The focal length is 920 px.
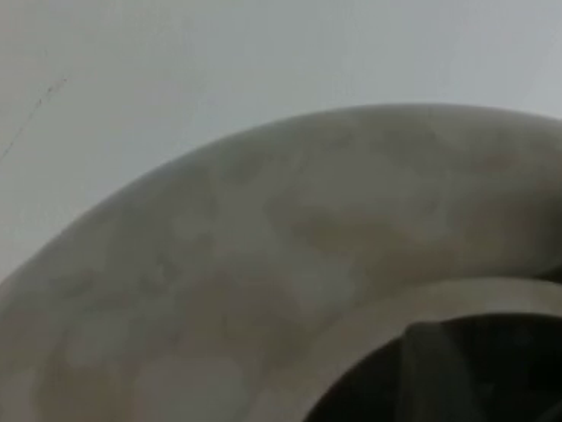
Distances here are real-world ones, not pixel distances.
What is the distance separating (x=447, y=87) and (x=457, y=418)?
1.440ft

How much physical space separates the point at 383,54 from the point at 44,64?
0.188 meters

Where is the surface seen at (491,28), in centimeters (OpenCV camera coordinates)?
(11.4, -10.0, 50.4)

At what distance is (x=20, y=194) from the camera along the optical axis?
1.183 ft

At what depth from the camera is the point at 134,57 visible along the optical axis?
1.157 ft

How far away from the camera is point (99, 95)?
354 millimetres

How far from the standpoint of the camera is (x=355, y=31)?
43.0 cm

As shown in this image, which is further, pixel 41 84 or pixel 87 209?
pixel 87 209

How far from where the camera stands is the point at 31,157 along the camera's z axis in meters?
0.352

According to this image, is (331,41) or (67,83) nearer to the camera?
(67,83)

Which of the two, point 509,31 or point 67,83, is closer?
point 67,83

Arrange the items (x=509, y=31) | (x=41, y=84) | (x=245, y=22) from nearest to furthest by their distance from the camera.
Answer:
(x=41, y=84) → (x=245, y=22) → (x=509, y=31)

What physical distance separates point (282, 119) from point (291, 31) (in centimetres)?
4.9

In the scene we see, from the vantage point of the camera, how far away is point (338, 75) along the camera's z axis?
1.455ft

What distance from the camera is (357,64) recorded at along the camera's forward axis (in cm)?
44.7

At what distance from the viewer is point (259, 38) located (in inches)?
15.41

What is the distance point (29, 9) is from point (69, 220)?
0.106 metres

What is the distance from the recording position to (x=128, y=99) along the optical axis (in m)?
0.365

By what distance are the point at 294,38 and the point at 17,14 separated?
0.138m

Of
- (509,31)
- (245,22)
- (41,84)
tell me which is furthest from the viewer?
(509,31)

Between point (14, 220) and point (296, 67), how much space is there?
0.143 m

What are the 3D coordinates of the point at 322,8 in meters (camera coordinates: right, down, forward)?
(0.018, -0.090, 0.404)

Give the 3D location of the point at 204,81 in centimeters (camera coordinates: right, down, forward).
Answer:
(-3.2, -5.5, 38.6)
